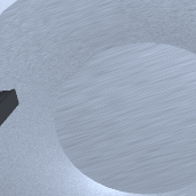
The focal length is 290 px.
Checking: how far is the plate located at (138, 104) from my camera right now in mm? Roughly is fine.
Estimated at 152 mm.
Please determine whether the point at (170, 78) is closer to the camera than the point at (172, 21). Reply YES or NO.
NO
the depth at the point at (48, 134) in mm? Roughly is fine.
Around 168 mm.
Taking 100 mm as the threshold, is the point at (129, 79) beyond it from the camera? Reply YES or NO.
YES
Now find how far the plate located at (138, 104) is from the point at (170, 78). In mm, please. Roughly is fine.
Around 23 mm, point to point.
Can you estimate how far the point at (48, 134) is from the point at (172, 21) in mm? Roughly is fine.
Close to 91 mm.
